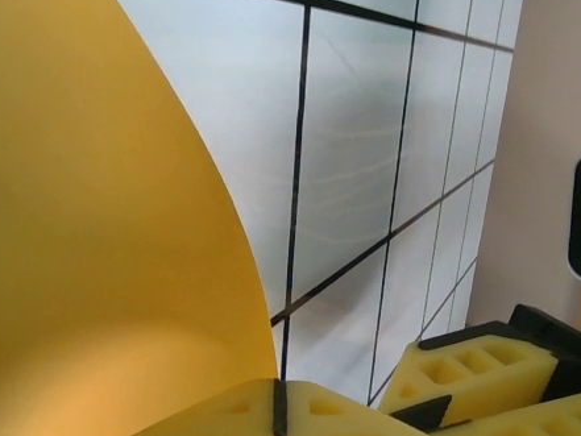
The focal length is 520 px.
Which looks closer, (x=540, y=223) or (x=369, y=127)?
(x=369, y=127)

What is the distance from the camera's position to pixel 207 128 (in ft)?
0.405

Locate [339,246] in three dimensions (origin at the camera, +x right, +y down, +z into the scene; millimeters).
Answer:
(19, 12, 210)

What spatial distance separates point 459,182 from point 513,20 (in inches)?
6.52

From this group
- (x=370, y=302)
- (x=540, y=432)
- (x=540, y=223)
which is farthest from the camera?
(x=540, y=223)

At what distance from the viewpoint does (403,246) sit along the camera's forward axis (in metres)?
0.292

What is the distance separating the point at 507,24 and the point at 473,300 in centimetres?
31.5

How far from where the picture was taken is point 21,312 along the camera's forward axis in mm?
86

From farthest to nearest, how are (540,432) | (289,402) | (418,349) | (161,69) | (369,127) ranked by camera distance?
1. (369,127)
2. (418,349)
3. (540,432)
4. (161,69)
5. (289,402)

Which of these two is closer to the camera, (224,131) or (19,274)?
(19,274)

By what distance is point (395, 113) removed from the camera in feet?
0.774

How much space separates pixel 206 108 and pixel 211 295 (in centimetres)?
4.5

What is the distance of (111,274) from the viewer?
10.0 centimetres

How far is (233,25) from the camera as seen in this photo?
0.124 meters

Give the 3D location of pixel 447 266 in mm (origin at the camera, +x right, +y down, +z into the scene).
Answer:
(123, 38, 413)

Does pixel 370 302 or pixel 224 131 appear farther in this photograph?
pixel 370 302

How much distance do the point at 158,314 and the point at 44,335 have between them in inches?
1.09

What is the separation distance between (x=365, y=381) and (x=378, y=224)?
0.090 m

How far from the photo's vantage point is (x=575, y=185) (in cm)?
16.5

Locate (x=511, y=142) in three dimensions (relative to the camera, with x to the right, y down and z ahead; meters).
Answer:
(0.229, -0.078, 0.545)

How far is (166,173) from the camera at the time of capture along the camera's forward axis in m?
0.107

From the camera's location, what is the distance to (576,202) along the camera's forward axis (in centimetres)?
16.6

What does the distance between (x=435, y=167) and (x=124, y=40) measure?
0.253 m
